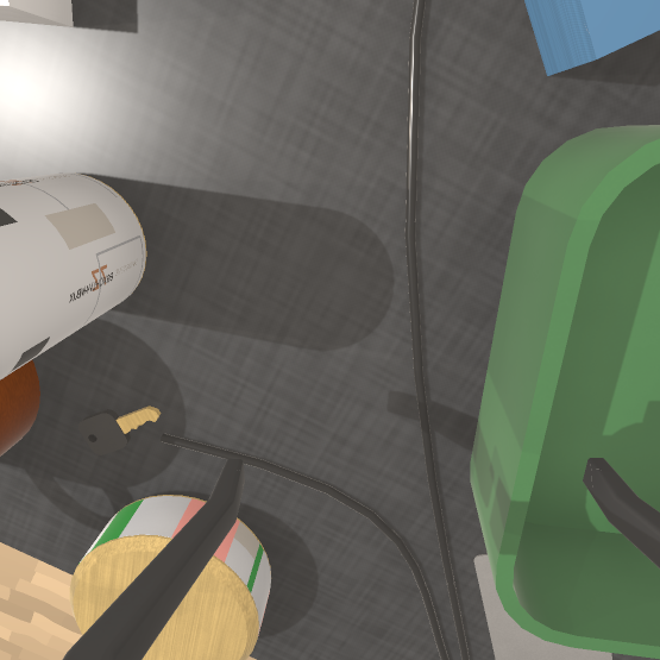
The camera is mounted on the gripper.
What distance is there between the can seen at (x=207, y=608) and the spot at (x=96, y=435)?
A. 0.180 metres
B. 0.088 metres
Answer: B. 0.088 metres
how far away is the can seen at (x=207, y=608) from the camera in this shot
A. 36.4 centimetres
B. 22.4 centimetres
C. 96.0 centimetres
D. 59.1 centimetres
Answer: B. 22.4 centimetres
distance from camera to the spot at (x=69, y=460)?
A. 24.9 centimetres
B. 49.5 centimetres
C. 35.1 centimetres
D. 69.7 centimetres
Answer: A. 24.9 centimetres
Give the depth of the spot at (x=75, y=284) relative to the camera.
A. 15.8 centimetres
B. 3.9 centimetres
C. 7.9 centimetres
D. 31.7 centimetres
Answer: A. 15.8 centimetres
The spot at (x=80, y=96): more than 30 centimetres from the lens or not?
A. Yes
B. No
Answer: B. No
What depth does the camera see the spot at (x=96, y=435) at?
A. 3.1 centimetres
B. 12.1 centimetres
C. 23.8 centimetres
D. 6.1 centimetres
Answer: C. 23.8 centimetres
